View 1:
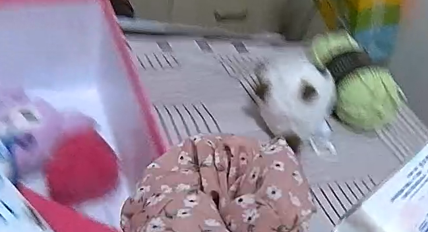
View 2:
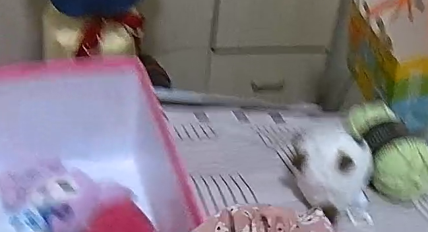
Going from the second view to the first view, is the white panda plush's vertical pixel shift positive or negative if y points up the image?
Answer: Positive
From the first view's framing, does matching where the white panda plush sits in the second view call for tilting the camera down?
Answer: No
